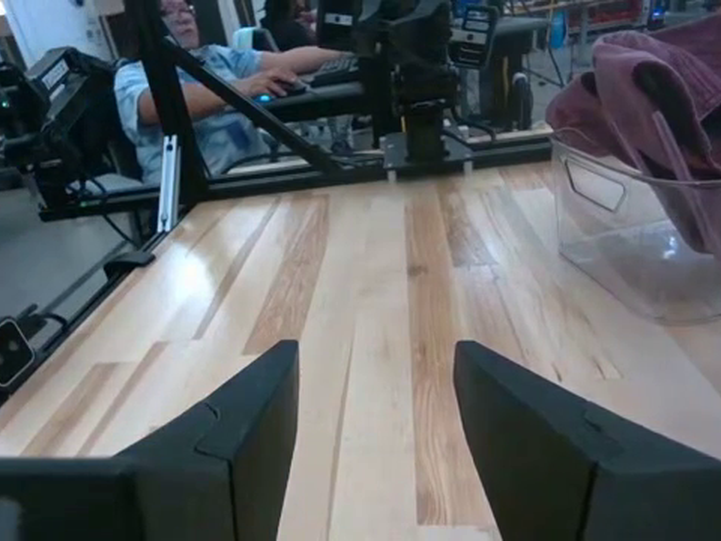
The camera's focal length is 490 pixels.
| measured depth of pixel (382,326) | 39.4cm |
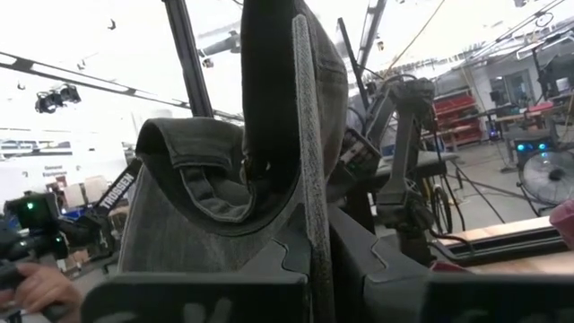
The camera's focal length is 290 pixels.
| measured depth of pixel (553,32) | 358.6cm |
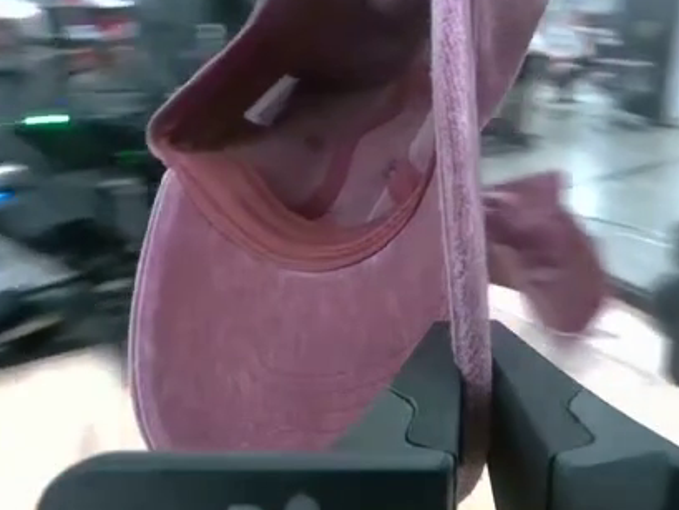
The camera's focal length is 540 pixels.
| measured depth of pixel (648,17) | 386.4cm |
